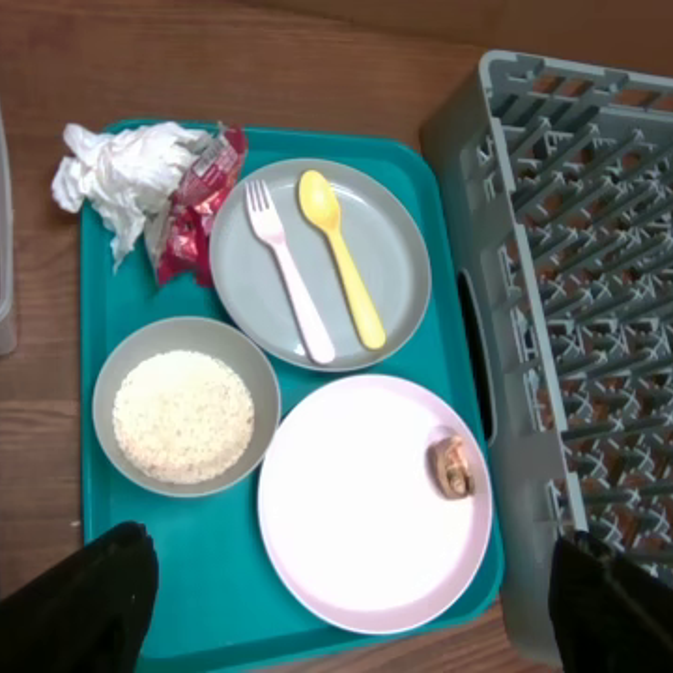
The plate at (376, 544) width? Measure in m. around 0.183 m
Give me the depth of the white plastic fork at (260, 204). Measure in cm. around 49.7 cm
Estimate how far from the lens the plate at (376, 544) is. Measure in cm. around 45.6 cm
